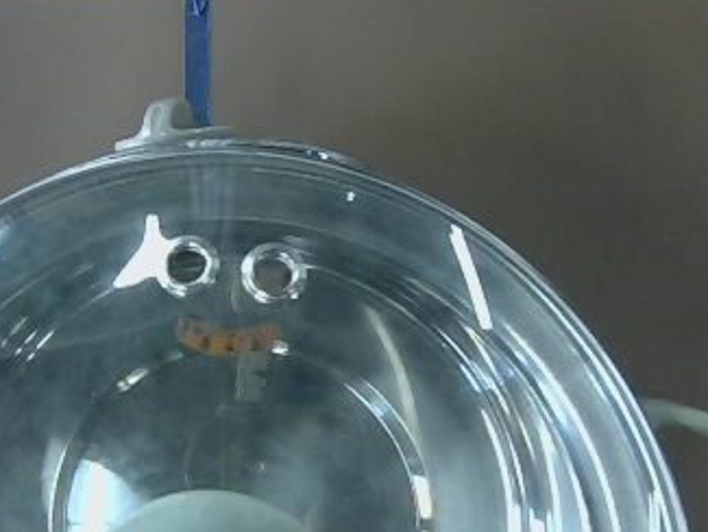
Q1. Tell me how far into the scene the spot at pixel (504, 186) sits, measured from the camera.
A1. 40.1 centimetres.

Q2. Tell me how far into the scene the spot at pixel (53, 149) sits, measured from the camera.
A2. 39.6 centimetres.

Q3. Tell me how far into the scene the spot at pixel (157, 101) sits, measured from the camera.
A3. 39.8 centimetres.

Q4. Tell me how far into the scene the spot at pixel (212, 158) sits, measured from the camera.
A4. 26.9 centimetres.

Q5. Tell me how far into the scene the spot at pixel (25, 443) sits, measured from the camera.
A5. 29.3 centimetres.

